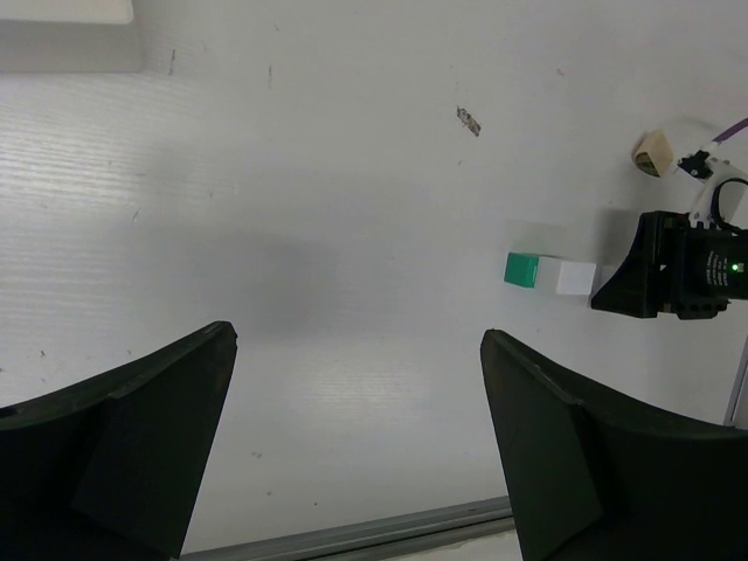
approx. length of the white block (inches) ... 2.0
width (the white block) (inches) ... 1.2
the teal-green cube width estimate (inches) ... 1.2
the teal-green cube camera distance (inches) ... 17.1
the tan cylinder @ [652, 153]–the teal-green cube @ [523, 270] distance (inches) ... 8.0
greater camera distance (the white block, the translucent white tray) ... white block
